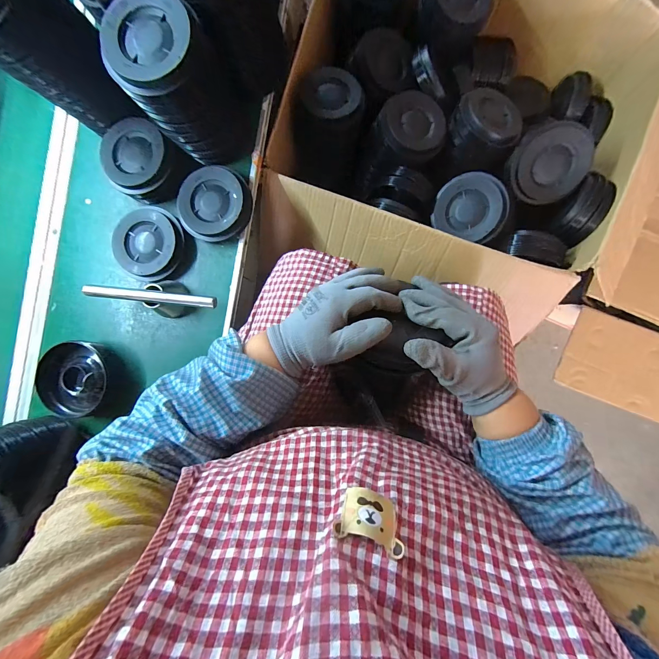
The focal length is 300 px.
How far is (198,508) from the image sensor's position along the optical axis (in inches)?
8.71

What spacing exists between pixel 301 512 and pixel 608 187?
673mm

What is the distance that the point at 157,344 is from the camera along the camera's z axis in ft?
1.708

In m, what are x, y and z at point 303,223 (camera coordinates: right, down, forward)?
(-0.049, -0.203, 0.579)

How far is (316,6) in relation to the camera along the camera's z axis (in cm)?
52.8

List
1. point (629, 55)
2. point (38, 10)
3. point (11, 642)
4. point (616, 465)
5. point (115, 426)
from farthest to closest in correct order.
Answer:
point (616, 465)
point (629, 55)
point (38, 10)
point (115, 426)
point (11, 642)

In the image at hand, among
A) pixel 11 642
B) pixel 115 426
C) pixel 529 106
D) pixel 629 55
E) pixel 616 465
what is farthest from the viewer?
pixel 616 465

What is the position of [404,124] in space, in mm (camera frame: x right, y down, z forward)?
(131, -356, 524)

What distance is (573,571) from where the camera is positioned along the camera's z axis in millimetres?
221

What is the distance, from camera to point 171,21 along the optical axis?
359mm

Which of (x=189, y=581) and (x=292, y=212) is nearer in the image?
(x=189, y=581)

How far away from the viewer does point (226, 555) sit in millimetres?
194

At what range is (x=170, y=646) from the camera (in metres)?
0.154

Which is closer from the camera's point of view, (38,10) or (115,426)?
(115,426)

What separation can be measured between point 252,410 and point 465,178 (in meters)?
0.507

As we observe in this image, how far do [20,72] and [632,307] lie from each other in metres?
1.398

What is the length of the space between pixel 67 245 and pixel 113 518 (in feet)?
1.694

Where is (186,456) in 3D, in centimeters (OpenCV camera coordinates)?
(-13.9, 12.4, 29.4)

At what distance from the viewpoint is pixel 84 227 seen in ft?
1.744

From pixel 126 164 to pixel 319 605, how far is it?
0.622 meters

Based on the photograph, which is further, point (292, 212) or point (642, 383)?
point (642, 383)

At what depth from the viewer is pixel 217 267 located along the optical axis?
1.694 ft

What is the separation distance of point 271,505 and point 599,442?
1.532m
